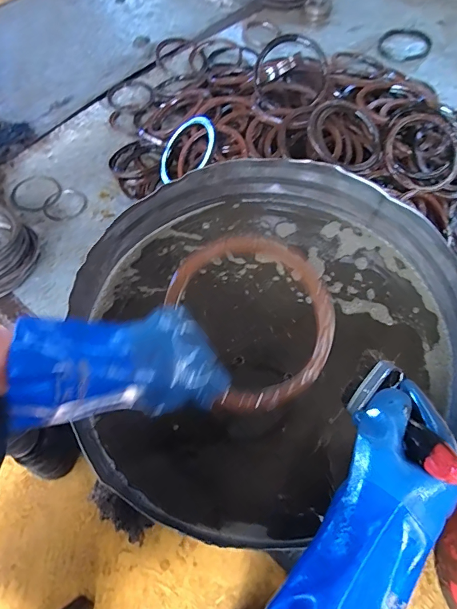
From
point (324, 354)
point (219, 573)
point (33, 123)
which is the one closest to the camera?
point (324, 354)

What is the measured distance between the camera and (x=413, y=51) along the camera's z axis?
147.1cm

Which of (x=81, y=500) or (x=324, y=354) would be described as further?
(x=81, y=500)

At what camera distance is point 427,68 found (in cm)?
143.3

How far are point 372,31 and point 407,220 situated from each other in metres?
1.300

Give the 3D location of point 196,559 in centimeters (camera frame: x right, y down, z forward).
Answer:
(-5.9, 46.6, 73.3)

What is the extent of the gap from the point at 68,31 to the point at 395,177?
1403mm

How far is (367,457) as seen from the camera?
1.042ft

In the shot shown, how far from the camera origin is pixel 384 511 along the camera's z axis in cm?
28.6

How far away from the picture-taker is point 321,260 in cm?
67.5

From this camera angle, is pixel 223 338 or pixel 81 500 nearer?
pixel 223 338

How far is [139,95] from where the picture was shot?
1.274 m

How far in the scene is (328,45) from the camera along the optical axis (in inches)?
59.11

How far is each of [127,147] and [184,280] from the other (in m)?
0.865

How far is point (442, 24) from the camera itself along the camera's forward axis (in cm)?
152.8

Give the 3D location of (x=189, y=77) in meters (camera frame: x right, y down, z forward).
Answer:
(-0.132, -0.766, 1.350)

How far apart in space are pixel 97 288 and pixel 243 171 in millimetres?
309

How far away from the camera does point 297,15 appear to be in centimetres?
159.8

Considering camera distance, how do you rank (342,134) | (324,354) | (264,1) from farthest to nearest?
(264,1), (342,134), (324,354)

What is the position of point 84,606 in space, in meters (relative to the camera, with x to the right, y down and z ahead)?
(-0.253, 0.531, 0.703)

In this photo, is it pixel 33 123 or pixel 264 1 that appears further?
pixel 264 1

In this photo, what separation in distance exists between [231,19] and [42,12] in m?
0.772

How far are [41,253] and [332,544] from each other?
961mm
